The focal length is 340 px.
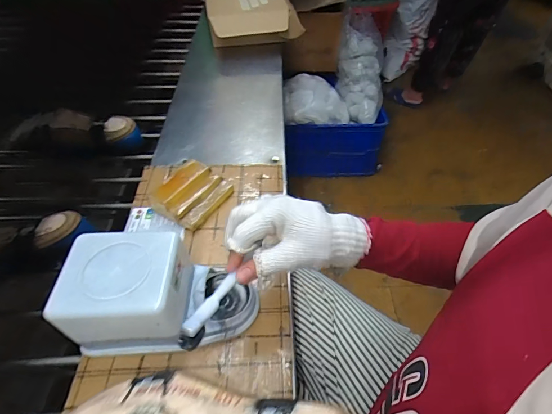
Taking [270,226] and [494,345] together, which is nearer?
[494,345]

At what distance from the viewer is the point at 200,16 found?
3.769 feet

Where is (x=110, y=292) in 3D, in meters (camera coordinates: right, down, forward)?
(-0.155, 0.081, 0.341)

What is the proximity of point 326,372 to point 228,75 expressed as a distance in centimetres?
71.2

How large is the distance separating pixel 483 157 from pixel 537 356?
206.7 cm

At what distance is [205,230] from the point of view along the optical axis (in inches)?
20.19

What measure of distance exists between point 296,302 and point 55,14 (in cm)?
143.1

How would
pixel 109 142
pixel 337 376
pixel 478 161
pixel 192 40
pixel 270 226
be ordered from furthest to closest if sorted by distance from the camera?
pixel 478 161 → pixel 192 40 → pixel 109 142 → pixel 337 376 → pixel 270 226

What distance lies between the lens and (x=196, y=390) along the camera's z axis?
0.266 meters

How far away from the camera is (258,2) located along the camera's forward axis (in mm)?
918

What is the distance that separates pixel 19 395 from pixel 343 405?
1.872 ft

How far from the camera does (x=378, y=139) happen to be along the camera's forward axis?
5.162 feet

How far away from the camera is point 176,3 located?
1201mm

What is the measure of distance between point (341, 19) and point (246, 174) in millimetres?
1199

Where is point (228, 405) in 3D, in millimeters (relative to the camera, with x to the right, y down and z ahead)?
(-34, 145, 256)

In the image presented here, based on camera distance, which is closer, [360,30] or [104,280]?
[104,280]

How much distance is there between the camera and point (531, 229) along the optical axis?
0.694 feet

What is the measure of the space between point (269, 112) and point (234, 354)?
0.489 meters

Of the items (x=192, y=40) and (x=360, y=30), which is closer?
(x=192, y=40)

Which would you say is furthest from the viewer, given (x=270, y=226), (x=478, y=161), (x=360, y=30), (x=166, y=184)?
(x=478, y=161)

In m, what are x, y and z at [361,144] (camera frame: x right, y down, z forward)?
(0.406, -0.294, 1.588)

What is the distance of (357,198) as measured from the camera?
1692 millimetres

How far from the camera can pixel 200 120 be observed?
0.706 meters
